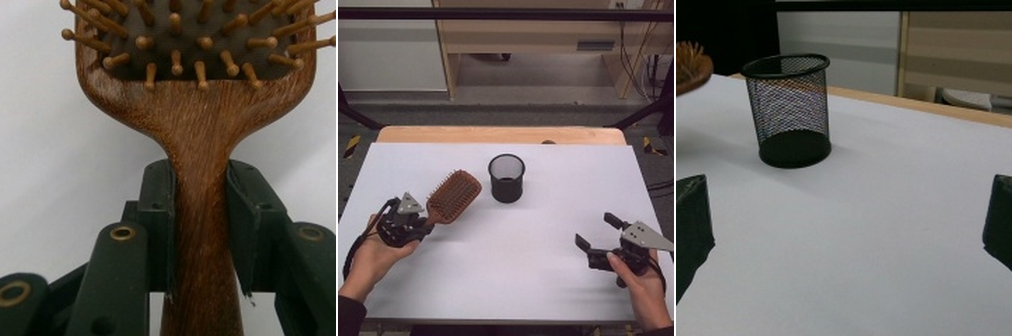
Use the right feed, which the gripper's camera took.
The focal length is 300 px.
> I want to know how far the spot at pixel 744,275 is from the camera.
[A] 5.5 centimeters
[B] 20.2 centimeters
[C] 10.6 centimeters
B
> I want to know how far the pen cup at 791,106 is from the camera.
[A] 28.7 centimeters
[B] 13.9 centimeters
A
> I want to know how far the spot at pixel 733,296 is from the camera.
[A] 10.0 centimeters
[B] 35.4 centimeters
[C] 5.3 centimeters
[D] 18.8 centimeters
D
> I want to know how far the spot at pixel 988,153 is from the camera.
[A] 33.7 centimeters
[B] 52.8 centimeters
A
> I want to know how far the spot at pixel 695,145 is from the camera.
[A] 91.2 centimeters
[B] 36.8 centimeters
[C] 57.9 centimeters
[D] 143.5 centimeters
B
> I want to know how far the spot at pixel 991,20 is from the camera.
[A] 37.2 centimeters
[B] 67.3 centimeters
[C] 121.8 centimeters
C
